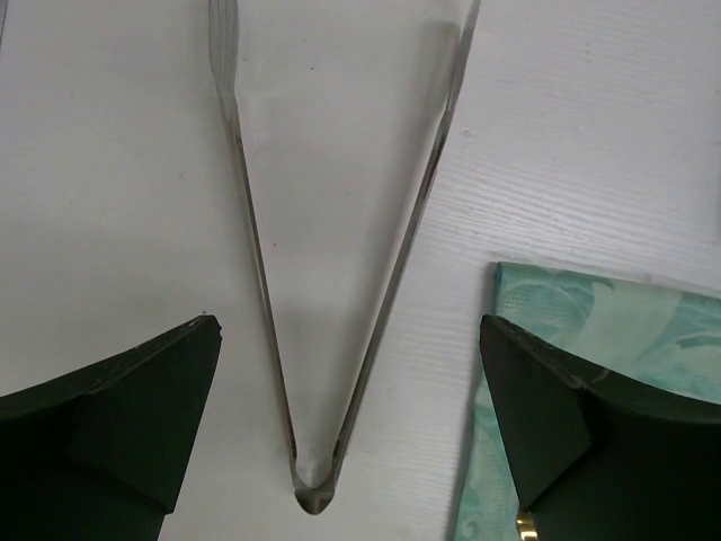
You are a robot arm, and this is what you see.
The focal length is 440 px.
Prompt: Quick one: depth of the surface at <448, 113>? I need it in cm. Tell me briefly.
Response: I'd estimate 23.9 centimetres.

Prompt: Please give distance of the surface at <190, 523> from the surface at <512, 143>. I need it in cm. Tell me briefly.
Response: Close to 27.6 centimetres.

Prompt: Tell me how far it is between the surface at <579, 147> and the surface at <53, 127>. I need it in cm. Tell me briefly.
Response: They're about 28.4 centimetres apart.

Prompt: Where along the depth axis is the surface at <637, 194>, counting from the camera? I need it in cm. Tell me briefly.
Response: That's 24.6 centimetres.

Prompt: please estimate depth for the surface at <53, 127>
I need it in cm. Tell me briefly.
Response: The depth is 23.0 centimetres.

